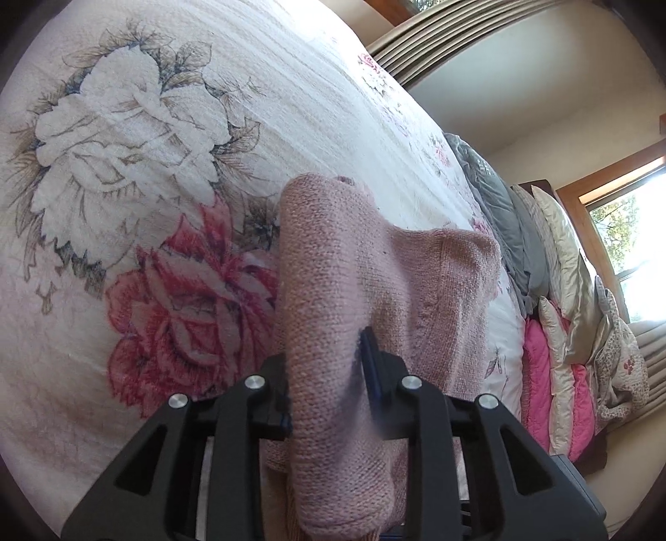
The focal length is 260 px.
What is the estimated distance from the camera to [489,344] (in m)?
0.429

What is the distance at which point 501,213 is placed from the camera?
866 mm

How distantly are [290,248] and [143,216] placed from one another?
0.246ft

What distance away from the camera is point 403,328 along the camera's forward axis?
0.479 feet

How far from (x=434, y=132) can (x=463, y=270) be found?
0.834 metres

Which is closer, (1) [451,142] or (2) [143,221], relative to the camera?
(2) [143,221]

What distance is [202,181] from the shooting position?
0.398 feet

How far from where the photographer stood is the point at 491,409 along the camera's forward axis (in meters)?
0.062

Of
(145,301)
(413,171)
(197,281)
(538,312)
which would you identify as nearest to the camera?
(145,301)

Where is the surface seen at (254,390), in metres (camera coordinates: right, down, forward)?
(-0.026, 0.039, 0.075)

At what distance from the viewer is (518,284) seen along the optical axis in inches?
30.35

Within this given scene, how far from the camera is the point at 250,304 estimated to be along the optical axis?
132 mm

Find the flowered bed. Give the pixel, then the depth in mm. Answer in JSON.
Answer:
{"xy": [167, 125], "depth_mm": 106}

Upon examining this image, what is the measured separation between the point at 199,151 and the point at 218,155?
1.3cm

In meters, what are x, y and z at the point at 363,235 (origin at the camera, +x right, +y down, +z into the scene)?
(0.016, -0.022, 0.145)

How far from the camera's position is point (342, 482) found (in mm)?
74

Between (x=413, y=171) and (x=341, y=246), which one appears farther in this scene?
(x=413, y=171)

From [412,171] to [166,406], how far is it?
447 mm
